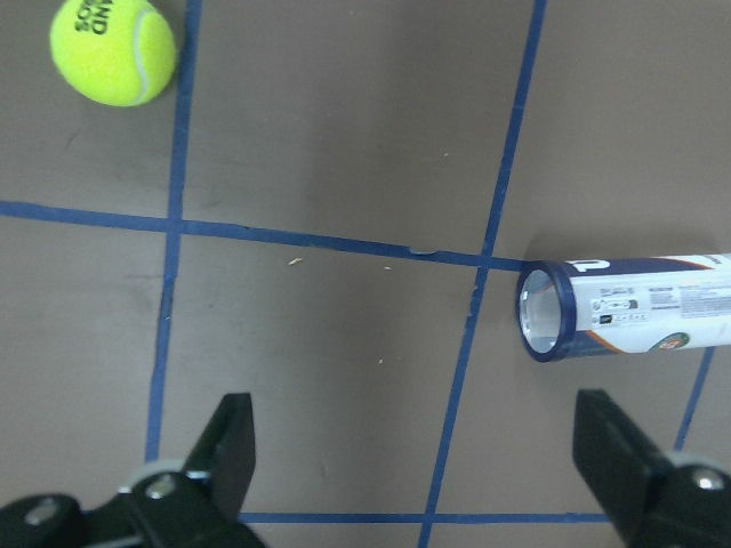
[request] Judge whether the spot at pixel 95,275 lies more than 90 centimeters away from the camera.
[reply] no
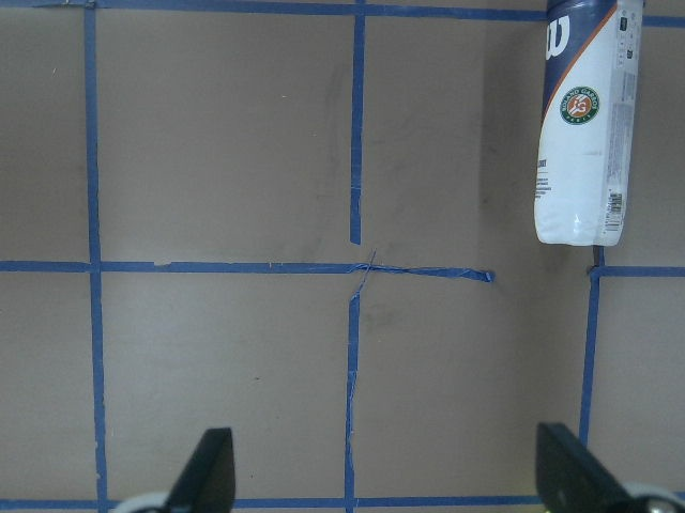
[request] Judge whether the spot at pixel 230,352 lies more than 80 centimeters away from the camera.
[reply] no
